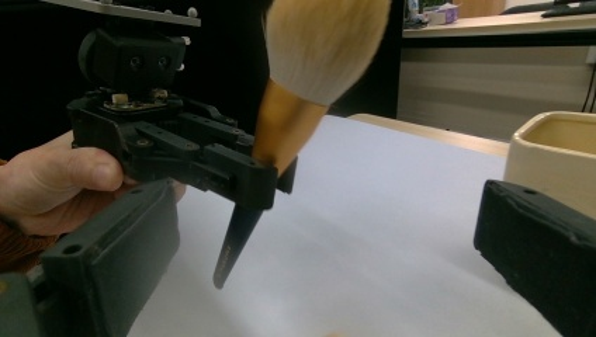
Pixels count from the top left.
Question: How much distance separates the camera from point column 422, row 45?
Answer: 133 cm.

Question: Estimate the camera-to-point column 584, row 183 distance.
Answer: 19 cm.

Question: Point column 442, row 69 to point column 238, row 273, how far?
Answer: 156 cm.

